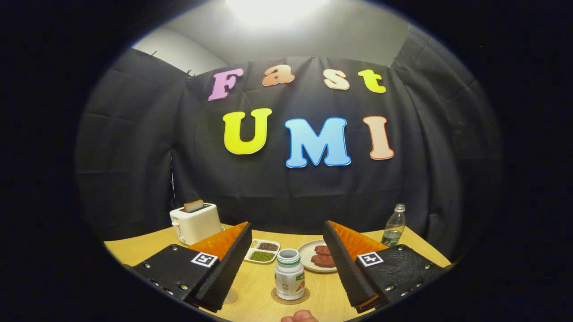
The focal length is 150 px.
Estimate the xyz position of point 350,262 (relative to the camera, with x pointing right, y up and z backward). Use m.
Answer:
(0.036, -0.065, -0.063)

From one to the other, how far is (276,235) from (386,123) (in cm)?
89.2

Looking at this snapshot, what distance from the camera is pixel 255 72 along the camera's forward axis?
0.811 m

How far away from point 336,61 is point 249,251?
1.326 metres

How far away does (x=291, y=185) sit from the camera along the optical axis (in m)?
0.735

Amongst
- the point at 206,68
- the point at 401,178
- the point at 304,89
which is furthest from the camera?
the point at 206,68

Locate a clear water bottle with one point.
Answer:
[393,225]

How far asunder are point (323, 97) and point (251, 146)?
1.700 feet

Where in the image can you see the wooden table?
(260,281)

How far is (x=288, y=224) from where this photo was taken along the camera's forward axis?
2.386ft

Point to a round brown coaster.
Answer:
(304, 297)

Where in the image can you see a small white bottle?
(289, 274)

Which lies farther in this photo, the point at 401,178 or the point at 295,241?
the point at 401,178

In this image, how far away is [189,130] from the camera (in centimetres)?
85.1

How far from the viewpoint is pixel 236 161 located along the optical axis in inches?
30.98

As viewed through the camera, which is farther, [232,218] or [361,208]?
[232,218]

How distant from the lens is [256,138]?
0.777m

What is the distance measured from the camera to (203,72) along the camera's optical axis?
2.882ft

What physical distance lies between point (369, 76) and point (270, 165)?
0.955 meters

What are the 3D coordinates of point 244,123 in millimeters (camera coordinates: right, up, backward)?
(-266, 290, -796)

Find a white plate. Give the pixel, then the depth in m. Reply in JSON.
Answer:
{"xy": [307, 256], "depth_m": 0.402}

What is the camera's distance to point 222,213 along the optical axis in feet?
2.583

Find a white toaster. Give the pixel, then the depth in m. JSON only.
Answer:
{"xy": [195, 222], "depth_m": 0.434}
